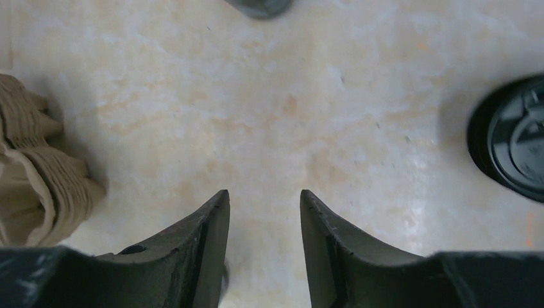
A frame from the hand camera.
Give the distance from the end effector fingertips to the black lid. Roughly 179 mm.
